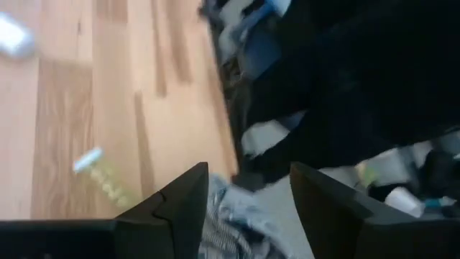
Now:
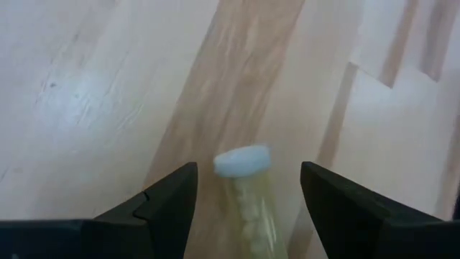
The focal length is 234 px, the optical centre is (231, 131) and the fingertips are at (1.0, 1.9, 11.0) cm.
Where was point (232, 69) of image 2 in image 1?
[63, 121]
